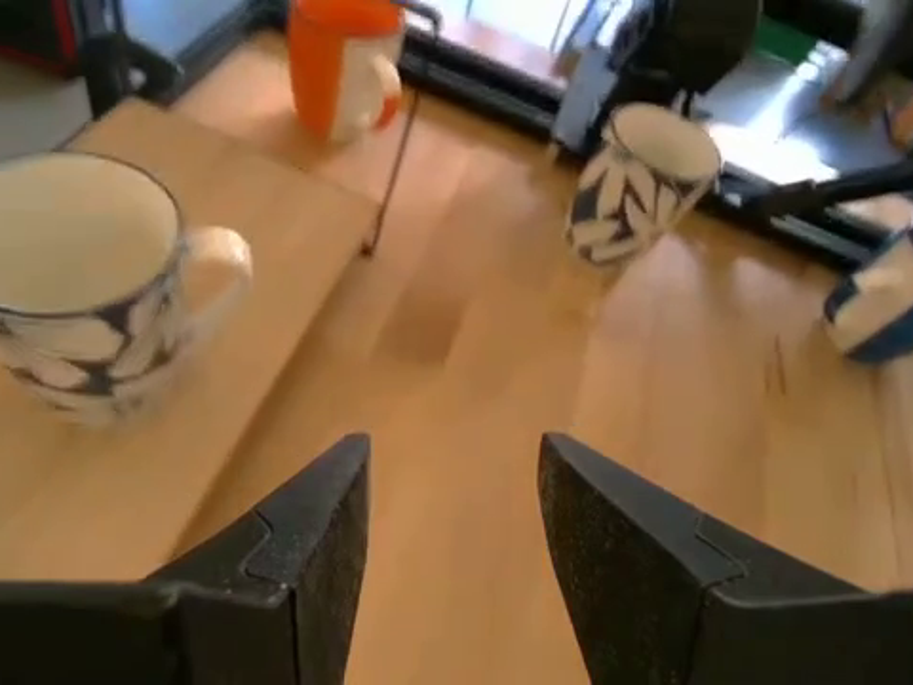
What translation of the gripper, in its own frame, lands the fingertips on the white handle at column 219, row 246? left by 8.4 centimetres, up by 0.8 centimetres and forward by 15.7 centimetres
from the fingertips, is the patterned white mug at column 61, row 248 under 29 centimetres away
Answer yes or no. yes
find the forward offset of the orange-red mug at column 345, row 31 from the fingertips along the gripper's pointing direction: 38.6 centimetres
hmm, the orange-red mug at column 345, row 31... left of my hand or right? left
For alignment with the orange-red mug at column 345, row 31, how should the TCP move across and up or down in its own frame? left by 4.7 centimetres and up by 11.8 centimetres
